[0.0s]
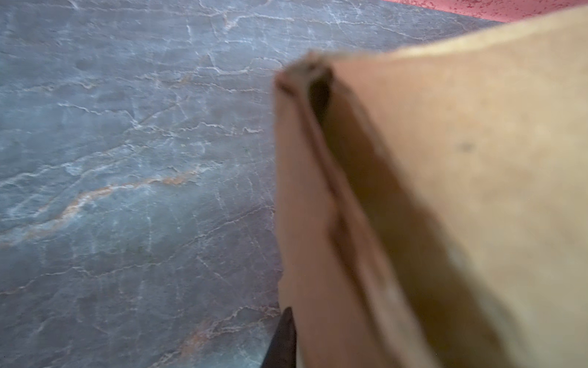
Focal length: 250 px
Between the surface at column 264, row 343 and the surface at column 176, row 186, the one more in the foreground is the surface at column 264, row 343.
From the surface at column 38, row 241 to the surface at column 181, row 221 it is 8.1 cm.
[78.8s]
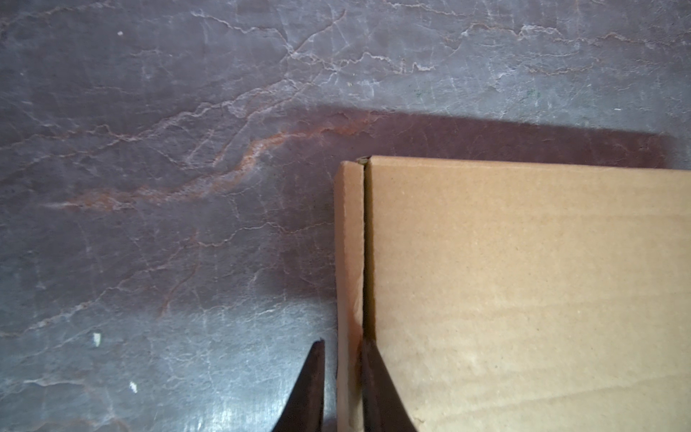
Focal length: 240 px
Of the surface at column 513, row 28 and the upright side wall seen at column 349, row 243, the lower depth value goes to the upright side wall seen at column 349, row 243.
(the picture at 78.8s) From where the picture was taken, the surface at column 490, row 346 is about 10.8 cm away.
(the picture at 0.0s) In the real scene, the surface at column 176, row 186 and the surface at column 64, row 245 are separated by 7.0 cm, point to point.
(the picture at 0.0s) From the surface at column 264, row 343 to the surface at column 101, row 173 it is 15.5 cm.
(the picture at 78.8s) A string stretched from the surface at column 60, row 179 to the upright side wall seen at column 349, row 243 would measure 15.1 cm.
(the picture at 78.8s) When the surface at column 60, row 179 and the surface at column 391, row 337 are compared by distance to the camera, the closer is the surface at column 391, row 337.
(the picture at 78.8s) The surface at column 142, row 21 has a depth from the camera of 13.5 cm.
